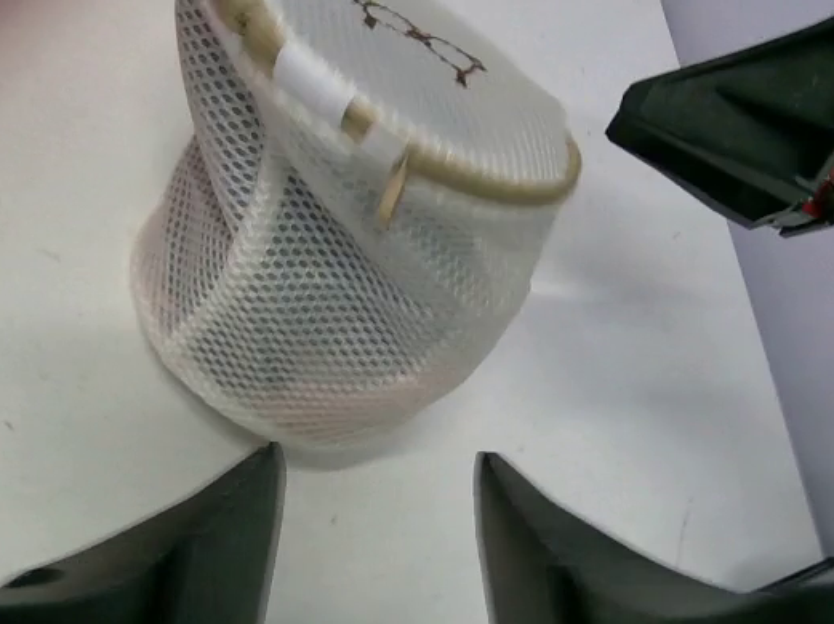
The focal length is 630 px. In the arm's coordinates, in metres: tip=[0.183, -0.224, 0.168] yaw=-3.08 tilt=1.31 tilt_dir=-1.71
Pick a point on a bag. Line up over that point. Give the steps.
Bag: pixel (338, 252)
Spot straight below the gripper: (165, 530)
Error right in the image ≈ 0.010 m
Error up in the image ≈ 0.084 m
Image right, in the arm's axes = (cos(yaw), sin(yaw)) = (cos(-3.08), sin(-3.08)) = (-0.998, -0.062)
Image up, in the arm's axes = (-sin(yaw), cos(yaw)) = (0.062, -0.998)
Move = error right × image right + error up × image up = 0.010 × (-0.998, -0.062) + 0.084 × (0.062, -0.998) = (-0.005, -0.084) m
Goal = tip + move = (0.183, -0.224) + (-0.005, -0.084) = (0.178, -0.308) m
Distance to move = √((-0.005)² + (-0.084)²) = 0.084 m
Already lined up (within 0.02 m)? 0.084 ≥ 0.02, so no
